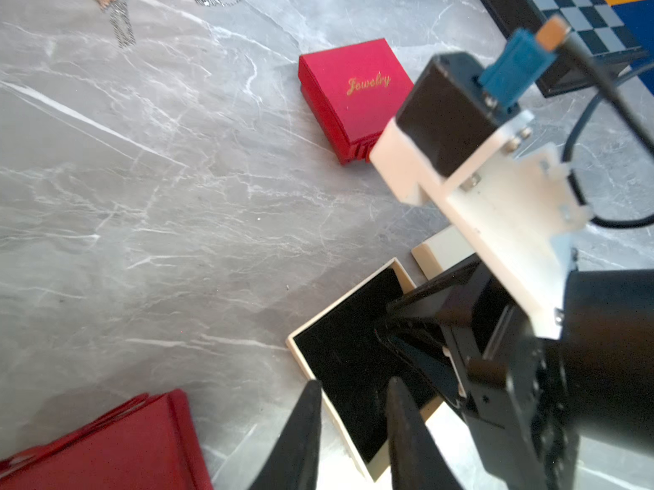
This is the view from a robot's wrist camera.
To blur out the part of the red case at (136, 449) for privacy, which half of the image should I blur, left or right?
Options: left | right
left
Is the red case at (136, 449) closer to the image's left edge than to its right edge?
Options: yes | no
yes
